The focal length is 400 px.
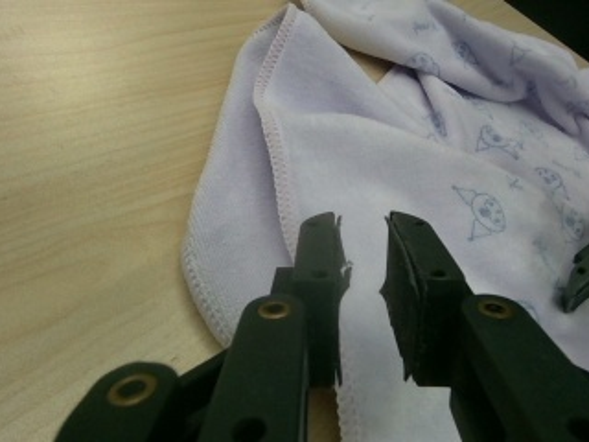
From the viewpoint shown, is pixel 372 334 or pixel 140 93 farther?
pixel 140 93

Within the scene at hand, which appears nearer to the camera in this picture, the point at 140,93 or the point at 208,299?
the point at 208,299

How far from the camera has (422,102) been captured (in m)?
0.27

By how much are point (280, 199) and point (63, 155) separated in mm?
89

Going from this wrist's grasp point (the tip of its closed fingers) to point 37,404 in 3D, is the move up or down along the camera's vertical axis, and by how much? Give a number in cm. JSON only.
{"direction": "down", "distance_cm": 4.3}

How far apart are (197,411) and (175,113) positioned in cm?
16.4

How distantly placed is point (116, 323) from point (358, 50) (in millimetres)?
224

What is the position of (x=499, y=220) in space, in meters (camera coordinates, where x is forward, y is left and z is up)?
(0.203, -0.108, 0.000)

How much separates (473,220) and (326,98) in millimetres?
100

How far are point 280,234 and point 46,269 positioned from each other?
3.16 inches

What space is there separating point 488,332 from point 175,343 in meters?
0.10

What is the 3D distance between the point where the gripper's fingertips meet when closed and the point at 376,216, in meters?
0.07

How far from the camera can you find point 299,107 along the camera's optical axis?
0.20 m

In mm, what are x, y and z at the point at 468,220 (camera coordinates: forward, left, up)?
(198, -89, 0)

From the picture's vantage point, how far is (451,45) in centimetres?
28.0

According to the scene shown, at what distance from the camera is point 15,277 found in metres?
0.13

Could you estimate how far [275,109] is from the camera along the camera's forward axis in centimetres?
19.0

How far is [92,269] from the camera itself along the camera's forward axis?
0.14 m

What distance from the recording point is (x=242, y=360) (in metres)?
0.06

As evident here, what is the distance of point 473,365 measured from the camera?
0.06 m

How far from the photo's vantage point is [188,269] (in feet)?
0.46

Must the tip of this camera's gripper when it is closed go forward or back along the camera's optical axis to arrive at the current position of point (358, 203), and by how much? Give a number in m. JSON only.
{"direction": "forward", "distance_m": 0.069}

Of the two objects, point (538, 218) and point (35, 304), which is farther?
point (538, 218)

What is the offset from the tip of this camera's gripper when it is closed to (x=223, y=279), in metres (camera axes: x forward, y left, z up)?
(0.023, 0.042, -0.012)

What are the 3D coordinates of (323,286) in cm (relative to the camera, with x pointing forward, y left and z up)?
(7.7, -0.6, -1.3)
